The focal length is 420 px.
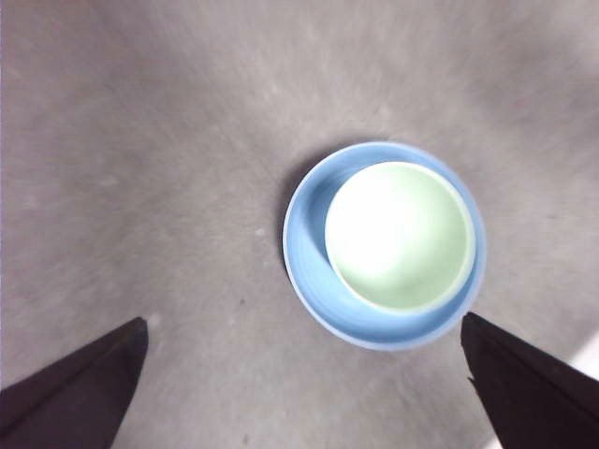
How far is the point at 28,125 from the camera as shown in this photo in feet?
1.311

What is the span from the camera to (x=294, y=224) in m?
0.409

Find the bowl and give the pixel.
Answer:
(401, 237)

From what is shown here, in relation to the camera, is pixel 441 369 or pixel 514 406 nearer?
pixel 514 406

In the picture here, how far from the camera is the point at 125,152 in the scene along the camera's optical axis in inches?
16.12

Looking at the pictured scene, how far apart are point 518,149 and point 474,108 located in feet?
0.223

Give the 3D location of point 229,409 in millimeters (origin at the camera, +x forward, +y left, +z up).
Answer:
(387, 70, -167)

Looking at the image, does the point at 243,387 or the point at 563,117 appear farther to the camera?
the point at 563,117

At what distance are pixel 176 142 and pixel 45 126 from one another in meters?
0.120

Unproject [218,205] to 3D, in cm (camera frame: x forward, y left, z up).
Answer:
(41.5, 8.6, 1.9)

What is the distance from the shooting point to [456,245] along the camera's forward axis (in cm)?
39.4

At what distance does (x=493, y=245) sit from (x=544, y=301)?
7.9 cm

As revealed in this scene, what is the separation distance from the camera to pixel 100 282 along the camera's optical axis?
387 mm

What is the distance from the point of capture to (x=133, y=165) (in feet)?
1.341

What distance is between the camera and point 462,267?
381 millimetres

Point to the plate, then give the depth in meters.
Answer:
(309, 243), 0.418 meters

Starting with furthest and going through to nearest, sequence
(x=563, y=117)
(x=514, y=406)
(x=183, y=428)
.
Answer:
(x=563, y=117) → (x=183, y=428) → (x=514, y=406)

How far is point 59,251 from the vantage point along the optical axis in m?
0.386

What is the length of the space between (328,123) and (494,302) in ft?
0.836
